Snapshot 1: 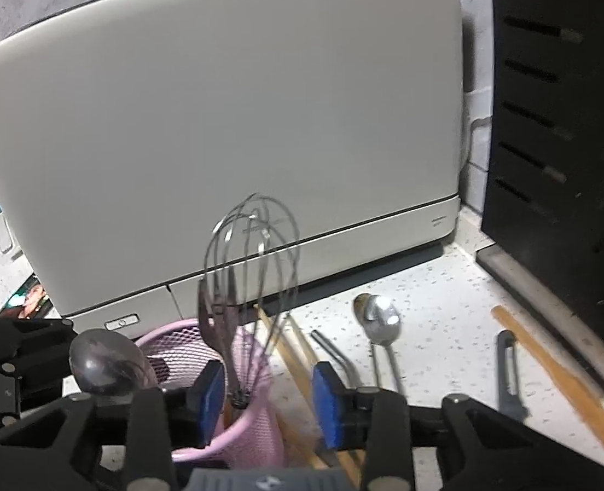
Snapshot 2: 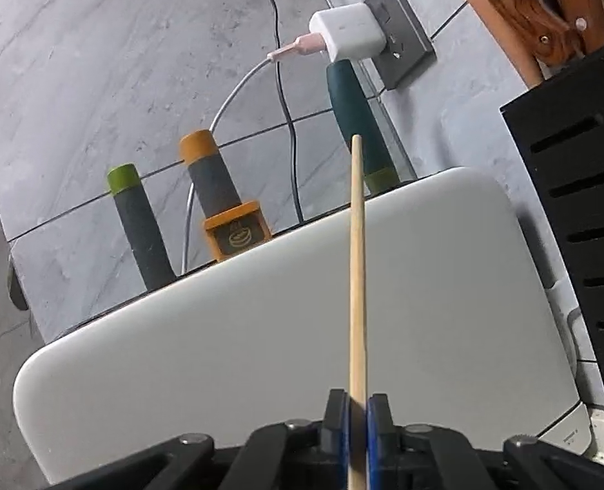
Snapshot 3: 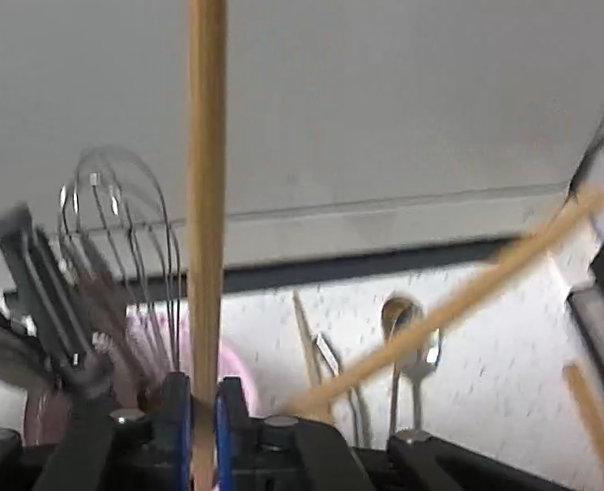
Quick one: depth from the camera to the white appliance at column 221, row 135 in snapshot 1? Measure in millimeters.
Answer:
263 mm
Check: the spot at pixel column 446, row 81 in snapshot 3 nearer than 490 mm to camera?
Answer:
yep
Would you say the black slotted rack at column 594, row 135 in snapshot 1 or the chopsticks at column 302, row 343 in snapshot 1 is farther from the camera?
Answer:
the chopsticks
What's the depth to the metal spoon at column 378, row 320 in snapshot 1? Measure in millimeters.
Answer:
320 mm
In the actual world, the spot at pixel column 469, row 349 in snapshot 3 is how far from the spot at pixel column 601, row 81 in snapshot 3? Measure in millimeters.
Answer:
174 mm
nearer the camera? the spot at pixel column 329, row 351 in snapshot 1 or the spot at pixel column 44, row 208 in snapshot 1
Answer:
the spot at pixel column 44, row 208 in snapshot 1
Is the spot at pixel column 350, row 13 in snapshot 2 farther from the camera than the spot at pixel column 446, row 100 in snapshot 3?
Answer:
yep
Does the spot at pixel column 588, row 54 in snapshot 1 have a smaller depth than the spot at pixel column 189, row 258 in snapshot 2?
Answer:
yep
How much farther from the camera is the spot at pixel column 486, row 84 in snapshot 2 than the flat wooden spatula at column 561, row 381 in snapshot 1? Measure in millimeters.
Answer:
82 mm
